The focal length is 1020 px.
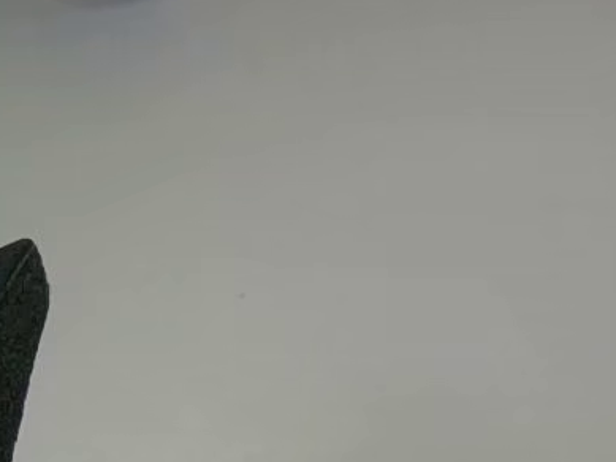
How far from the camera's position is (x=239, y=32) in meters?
0.481

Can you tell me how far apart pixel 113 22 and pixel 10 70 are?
56mm

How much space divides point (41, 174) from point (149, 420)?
0.490 ft

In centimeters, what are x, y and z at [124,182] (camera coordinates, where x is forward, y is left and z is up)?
(39.5, 6.9, 1.8)

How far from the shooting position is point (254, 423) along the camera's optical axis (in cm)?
28.5

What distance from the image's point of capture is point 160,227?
36.8 centimetres

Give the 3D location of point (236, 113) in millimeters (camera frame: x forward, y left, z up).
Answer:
(423, 28, 47)

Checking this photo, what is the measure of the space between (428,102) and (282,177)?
0.229ft

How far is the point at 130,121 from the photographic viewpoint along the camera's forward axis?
0.432 meters

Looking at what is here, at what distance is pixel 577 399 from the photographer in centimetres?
27.2

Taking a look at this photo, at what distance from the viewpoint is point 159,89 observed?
0.448 meters

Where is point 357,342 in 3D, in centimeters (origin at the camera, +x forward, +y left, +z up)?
(30.4, -1.5, -3.4)

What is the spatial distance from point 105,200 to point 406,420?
0.163 m

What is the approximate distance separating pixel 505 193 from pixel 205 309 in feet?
0.361

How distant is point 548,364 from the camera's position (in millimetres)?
283

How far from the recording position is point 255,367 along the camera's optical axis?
0.302 metres

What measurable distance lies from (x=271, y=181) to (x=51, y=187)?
0.285ft

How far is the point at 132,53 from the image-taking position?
1.576 ft
